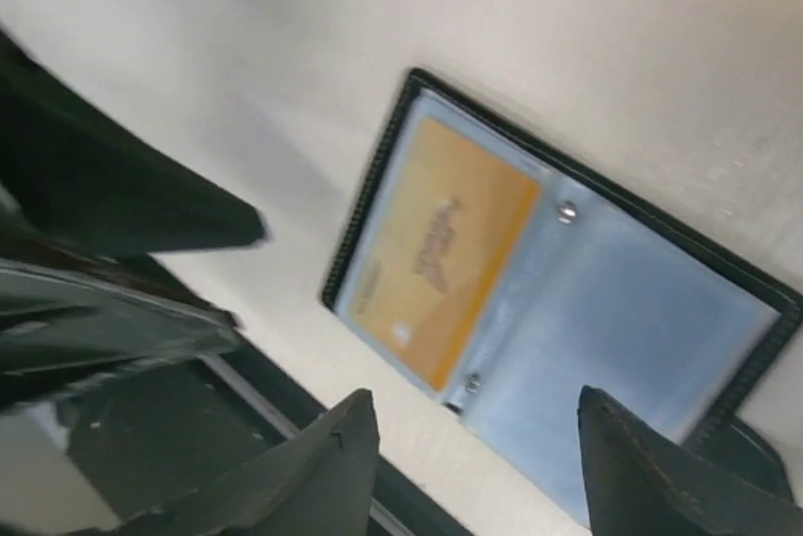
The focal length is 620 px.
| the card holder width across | 97mm |
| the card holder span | 150mm |
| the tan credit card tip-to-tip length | 83mm |
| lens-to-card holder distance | 204mm |
